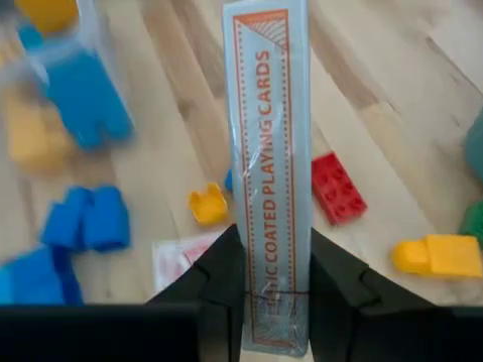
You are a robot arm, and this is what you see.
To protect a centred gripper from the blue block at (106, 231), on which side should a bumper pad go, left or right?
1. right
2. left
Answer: 2. left
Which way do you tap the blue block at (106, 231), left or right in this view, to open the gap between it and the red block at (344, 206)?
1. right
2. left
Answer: 2. left
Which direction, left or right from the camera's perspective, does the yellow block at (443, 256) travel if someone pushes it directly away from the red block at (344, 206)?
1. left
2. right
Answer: 2. right
